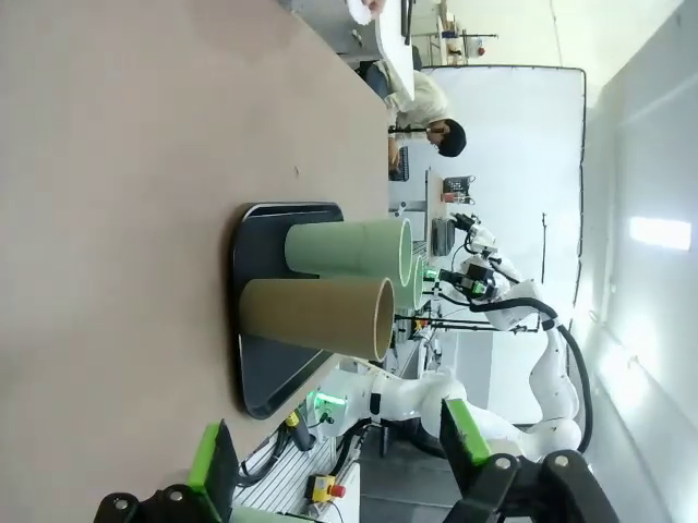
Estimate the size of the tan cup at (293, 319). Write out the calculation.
Actual span ≈ 16.9 cm
Edges: (239, 319), (392, 319)
Span in the image = 392 - 239 = 153 px
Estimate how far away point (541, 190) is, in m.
3.208
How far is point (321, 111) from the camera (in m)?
0.609
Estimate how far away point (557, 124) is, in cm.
300.2
